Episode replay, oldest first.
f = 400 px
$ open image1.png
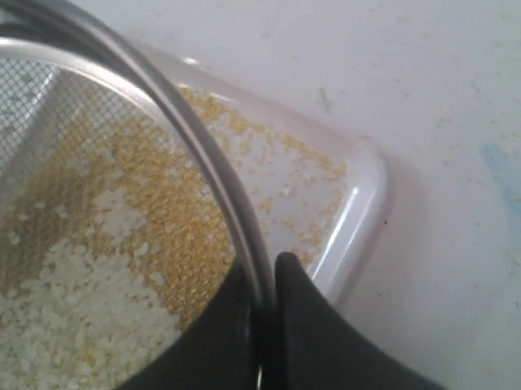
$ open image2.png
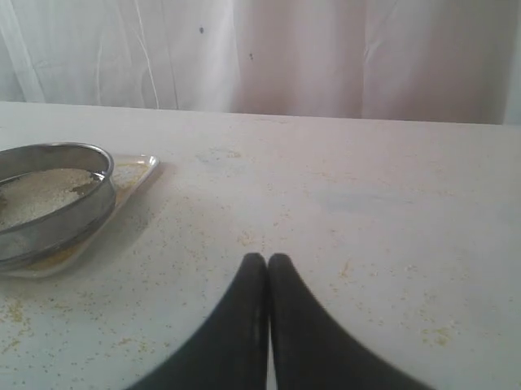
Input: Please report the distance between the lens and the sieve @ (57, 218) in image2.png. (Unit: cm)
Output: About 38.0 cm
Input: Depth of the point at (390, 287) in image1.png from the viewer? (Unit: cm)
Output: About 20.0 cm
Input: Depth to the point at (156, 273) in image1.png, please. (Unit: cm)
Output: About 20.1 cm
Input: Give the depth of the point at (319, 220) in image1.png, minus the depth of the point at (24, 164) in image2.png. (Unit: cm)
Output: -32.0 cm
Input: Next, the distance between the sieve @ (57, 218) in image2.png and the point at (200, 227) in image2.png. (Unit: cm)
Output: About 14.3 cm
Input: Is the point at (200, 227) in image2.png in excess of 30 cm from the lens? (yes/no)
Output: Yes
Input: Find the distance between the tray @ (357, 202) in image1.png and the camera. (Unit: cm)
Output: About 20.6 cm
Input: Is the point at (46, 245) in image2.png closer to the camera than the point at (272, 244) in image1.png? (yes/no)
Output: No
